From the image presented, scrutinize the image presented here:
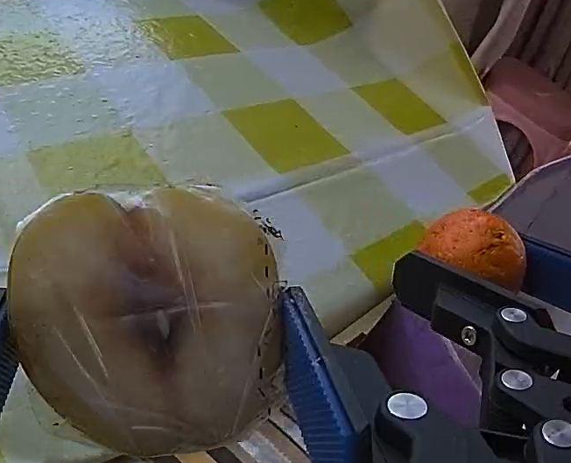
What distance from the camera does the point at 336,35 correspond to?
1.346 feet

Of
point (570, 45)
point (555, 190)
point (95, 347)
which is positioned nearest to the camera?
point (95, 347)

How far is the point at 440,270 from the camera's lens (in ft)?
0.514

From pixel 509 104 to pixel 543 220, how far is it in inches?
31.54

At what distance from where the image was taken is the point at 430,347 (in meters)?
0.235

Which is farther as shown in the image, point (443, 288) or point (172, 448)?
point (443, 288)

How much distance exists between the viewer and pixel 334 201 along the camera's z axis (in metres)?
0.279

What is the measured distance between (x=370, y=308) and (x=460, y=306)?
0.104m

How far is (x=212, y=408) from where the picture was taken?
0.359ft

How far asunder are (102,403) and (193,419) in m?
0.019

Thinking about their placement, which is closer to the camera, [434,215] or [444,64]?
[434,215]

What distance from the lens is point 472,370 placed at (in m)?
0.227

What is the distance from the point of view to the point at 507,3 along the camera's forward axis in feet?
3.424

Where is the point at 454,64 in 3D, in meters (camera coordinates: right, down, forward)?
(0.142, -0.128, 0.410)

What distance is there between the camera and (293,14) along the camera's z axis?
410 millimetres

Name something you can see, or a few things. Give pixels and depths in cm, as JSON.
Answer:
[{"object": "checked tablecloth", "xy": [61, 6], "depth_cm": 33.2}, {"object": "orange", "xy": [474, 247], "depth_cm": 15.9}]

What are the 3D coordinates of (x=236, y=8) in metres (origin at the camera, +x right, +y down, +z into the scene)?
(-0.034, -0.177, 0.405)

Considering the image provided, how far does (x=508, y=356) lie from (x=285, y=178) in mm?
178
